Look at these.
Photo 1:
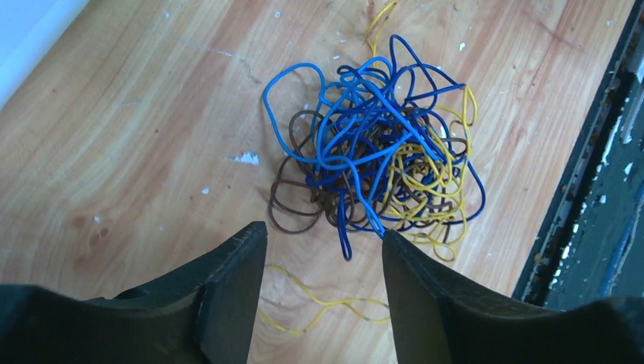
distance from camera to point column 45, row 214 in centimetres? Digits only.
15.9
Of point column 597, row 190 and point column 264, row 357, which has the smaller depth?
point column 264, row 357
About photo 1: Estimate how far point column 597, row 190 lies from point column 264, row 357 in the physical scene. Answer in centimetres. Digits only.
30.8
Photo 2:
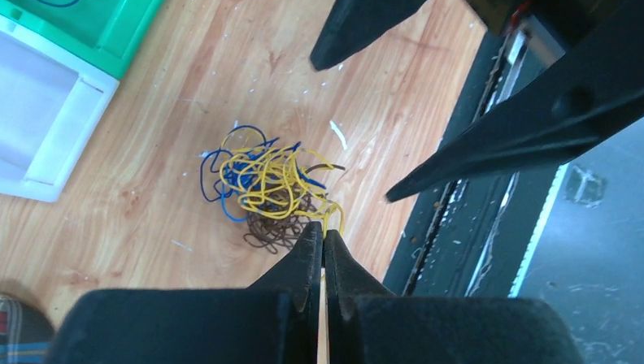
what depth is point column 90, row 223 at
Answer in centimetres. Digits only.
33.3
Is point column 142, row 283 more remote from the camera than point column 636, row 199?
nope
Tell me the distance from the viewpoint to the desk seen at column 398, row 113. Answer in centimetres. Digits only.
38.8
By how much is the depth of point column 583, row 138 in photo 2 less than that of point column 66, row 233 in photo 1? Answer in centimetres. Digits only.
4.1
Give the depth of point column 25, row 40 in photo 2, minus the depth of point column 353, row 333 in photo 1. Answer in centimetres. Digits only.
3.4
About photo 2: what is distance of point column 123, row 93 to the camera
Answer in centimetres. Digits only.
33.6
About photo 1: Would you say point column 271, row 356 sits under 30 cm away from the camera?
yep
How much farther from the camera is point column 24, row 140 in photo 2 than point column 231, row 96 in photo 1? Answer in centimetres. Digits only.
13.2
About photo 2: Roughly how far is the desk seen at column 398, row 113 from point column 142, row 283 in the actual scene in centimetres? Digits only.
31.7
